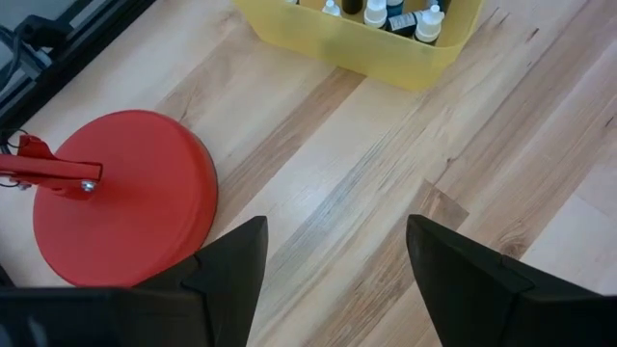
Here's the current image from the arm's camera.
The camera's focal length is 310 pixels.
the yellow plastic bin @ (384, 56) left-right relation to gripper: Right.
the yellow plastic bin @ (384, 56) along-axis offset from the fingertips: 5.6 inches.
